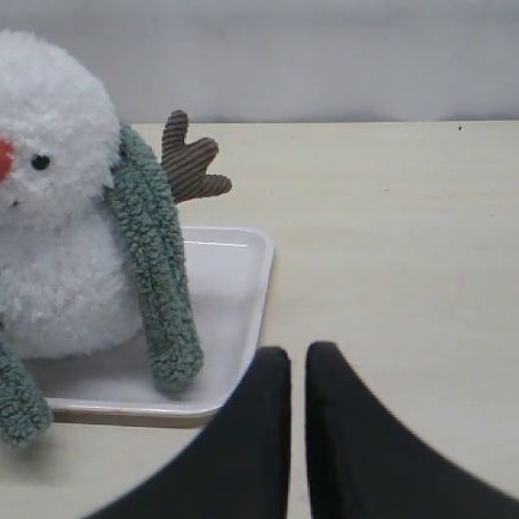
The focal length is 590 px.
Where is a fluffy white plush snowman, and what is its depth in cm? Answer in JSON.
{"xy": [10, 151], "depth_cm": 28.6}
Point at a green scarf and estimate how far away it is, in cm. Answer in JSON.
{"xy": [7, 398], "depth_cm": 29.7}
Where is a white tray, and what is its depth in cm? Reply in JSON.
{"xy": [98, 388], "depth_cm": 35.8}
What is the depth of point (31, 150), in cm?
28.8
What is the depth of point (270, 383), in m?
0.098
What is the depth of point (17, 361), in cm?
30.7
